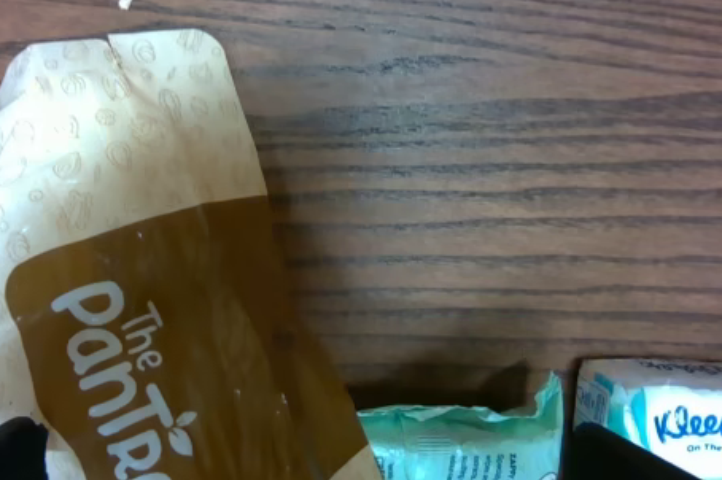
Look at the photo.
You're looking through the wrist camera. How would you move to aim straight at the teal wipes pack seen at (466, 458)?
0.04 meters to the right and 0.03 meters down, roughly.
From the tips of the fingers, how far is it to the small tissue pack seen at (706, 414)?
Around 0.11 meters to the small tissue pack seen at (706, 414).
